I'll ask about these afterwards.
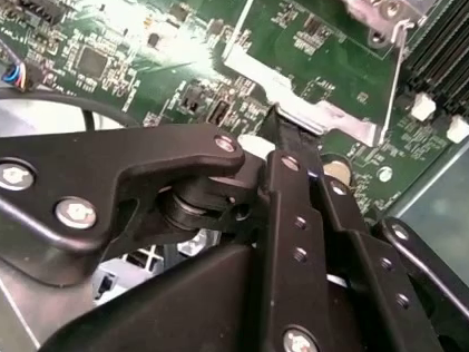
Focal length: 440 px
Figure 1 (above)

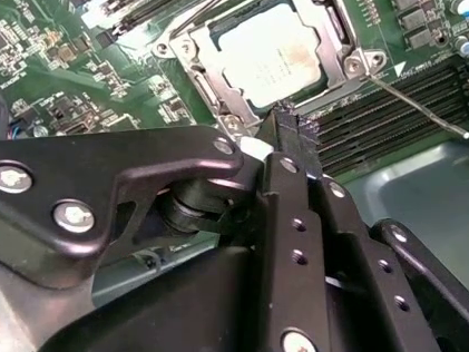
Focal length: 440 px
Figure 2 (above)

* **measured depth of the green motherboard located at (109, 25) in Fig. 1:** 187mm.
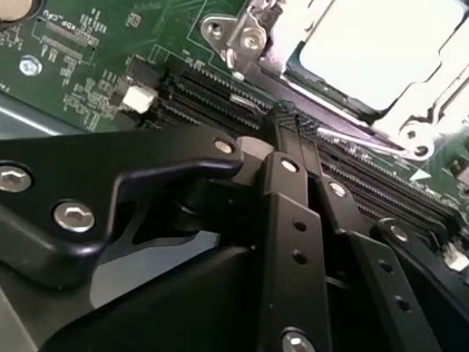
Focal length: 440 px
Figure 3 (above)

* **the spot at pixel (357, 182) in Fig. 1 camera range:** 222mm.
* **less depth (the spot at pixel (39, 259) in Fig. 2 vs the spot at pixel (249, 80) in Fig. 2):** The spot at pixel (39, 259) in Fig. 2.
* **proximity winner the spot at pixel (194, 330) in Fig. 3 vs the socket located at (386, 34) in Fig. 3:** The spot at pixel (194, 330) in Fig. 3.
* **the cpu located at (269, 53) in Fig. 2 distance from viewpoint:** 214mm.
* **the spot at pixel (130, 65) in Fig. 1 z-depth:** 196mm.
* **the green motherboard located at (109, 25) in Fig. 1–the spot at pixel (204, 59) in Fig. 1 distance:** 42mm.
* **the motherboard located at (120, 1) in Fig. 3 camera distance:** 148mm.
